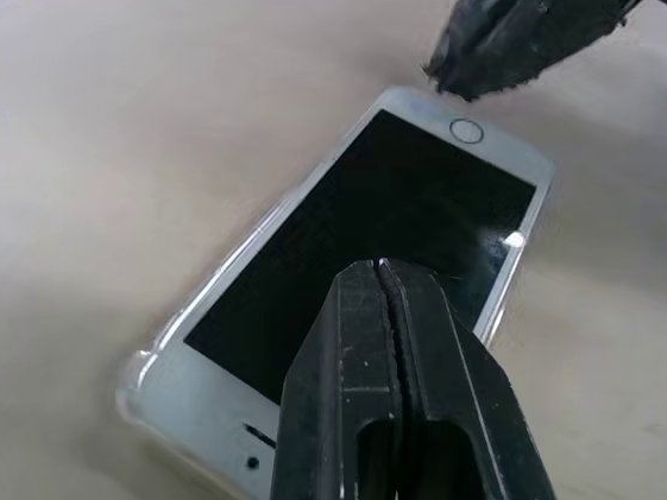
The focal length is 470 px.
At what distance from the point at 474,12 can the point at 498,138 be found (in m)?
0.037

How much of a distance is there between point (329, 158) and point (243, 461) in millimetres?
80

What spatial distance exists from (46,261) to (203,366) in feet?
0.151

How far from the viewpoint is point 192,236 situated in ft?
0.368

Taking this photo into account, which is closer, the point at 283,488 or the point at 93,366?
the point at 283,488

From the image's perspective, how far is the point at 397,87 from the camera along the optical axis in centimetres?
14.9

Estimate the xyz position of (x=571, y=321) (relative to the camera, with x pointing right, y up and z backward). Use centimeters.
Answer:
(5.9, -1.8, -11.5)

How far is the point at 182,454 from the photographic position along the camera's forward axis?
84mm

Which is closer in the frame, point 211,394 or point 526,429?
point 526,429

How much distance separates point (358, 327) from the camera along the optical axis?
0.068 m

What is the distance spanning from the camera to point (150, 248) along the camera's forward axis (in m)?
0.110

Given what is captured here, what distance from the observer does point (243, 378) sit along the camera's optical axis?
3.60 inches

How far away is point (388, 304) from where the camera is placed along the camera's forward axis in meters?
0.074

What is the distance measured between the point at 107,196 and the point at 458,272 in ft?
0.291

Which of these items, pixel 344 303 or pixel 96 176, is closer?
pixel 344 303

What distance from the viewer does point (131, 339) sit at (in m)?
0.096

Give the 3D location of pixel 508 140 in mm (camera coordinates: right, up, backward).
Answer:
(53, 33, -143)
